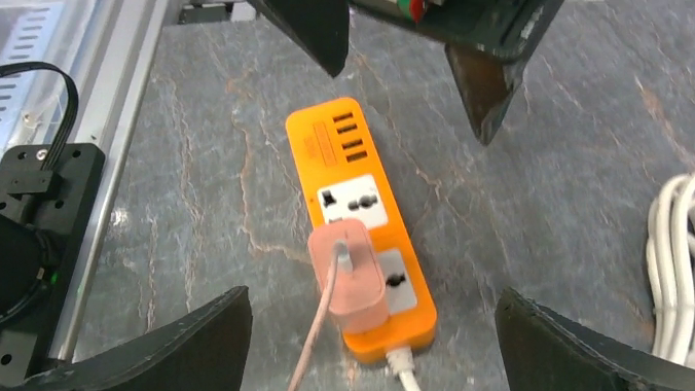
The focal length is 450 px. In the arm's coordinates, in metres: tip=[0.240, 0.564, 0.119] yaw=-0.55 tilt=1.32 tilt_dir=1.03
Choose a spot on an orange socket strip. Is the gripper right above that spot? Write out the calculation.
Orange socket strip: pixel (342, 176)
Going straight down, the gripper lands at: (379, 344)
Error right in the image ≈ -0.022 m
Error up in the image ≈ 0.098 m
Image right, in the arm's axes = (cos(yaw), sin(yaw)) = (cos(-0.55), sin(-0.55)) = (0.853, -0.523)
Image up, in the arm's axes = (-sin(yaw), cos(yaw)) = (0.523, 0.853)
Move = error right × image right + error up × image up = -0.022 × (0.853, -0.523) + 0.098 × (0.523, 0.853) = (0.032, 0.095) m
New position = tip + move = (0.240, 0.564) + (0.032, 0.095) = (0.272, 0.659) m
Length of the move = √(0.032² + 0.095²) = 0.100 m
Lined up (within 0.02 m)? 0.100 ≥ 0.02, so no
